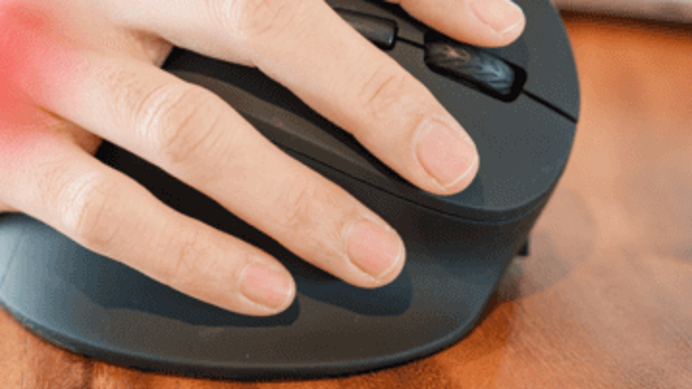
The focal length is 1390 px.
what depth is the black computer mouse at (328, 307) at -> Roughly 255 millimeters
